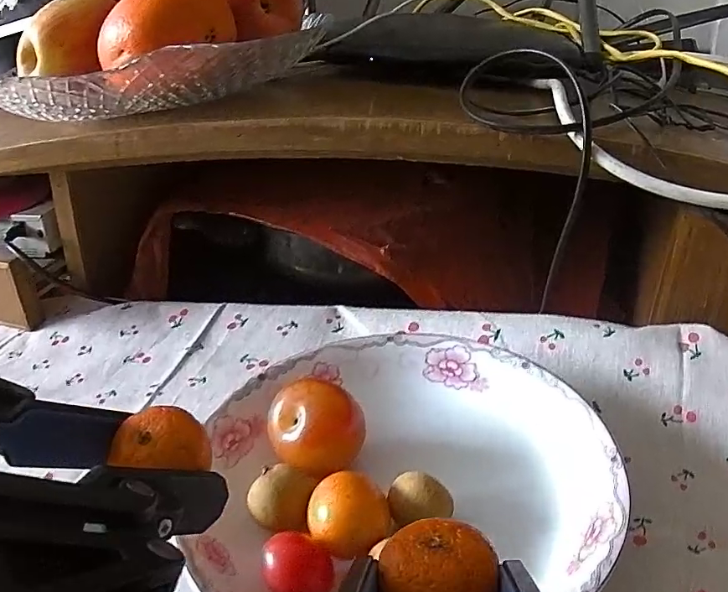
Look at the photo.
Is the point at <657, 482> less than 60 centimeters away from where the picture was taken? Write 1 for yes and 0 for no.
1
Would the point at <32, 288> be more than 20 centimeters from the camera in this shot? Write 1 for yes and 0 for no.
1
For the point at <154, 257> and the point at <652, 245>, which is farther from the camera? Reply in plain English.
Probably the point at <154, 257>.
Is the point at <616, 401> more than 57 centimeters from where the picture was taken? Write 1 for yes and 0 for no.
0
